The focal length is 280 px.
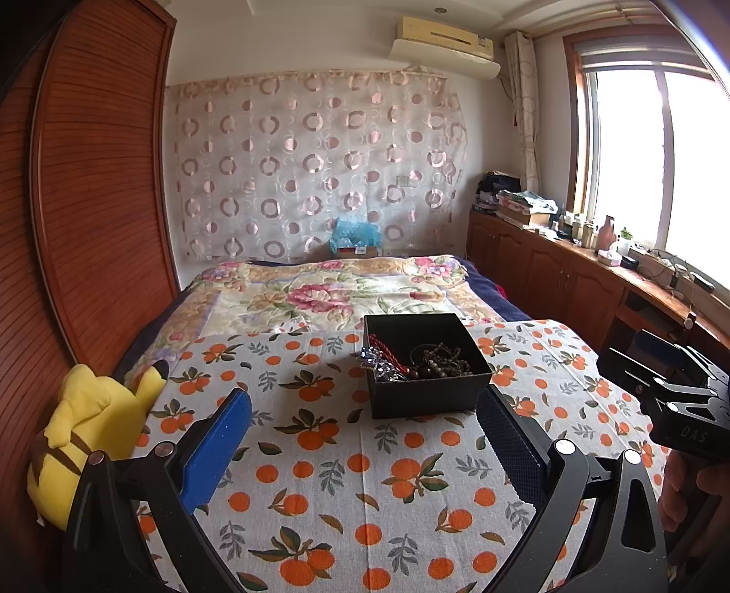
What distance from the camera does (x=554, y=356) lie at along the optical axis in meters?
0.374

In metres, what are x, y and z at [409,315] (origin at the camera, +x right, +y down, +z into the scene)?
(0.060, 0.006, 0.367)

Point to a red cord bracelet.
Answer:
[394,361]

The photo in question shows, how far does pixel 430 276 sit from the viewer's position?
1.384 meters

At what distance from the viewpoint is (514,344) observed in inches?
16.00

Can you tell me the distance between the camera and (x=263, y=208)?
1886mm

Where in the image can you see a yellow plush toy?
[91, 429]

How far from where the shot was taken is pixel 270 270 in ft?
4.565

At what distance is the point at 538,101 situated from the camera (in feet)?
4.697

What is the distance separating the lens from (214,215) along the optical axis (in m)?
1.826

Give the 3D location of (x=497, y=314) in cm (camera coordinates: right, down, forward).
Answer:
(54.6, 1.5, 106.0)

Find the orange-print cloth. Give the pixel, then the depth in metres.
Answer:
[329, 479], 0.220 metres

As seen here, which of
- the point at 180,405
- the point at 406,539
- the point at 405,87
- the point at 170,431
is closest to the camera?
the point at 406,539

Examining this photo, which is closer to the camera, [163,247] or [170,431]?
[170,431]

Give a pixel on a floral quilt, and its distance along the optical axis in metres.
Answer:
[329,287], 1.263 metres

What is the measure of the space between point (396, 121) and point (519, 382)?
206.0 centimetres

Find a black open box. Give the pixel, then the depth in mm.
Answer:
(429,392), 269 mm

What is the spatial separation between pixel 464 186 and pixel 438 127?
0.536 metres

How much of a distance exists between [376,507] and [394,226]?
83.16 inches

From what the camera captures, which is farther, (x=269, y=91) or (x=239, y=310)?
(x=269, y=91)

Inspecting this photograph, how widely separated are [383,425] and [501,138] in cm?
254.4

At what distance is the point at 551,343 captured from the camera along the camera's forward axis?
404mm

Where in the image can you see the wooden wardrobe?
(91,205)
